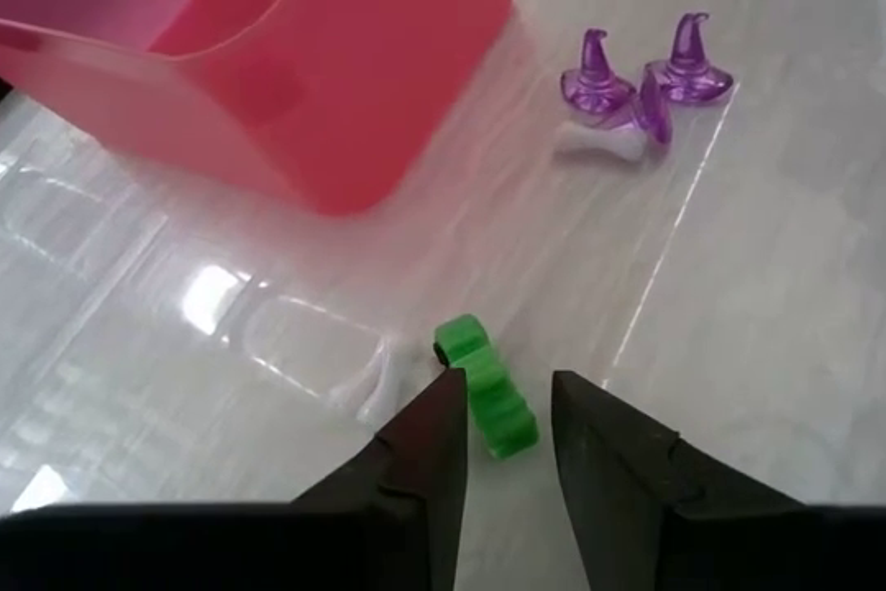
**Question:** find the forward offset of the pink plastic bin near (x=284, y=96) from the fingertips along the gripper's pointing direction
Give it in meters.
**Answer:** 0.026 meters or so.

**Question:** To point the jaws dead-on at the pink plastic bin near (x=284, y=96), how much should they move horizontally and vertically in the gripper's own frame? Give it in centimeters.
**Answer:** It's 4.9 centimeters to the left and 5.8 centimeters up in the gripper's frame.

